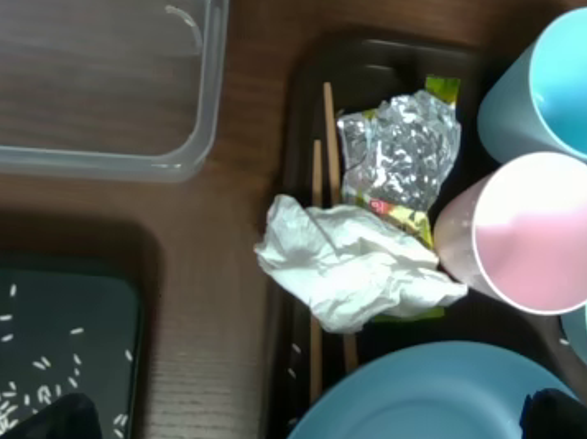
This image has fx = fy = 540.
State the position of the pink cup relative to the fingertips of the gripper as x, y, z values in m, with the camera axes being x right, y down, z forward. -> (0.126, -0.032, 0.200)
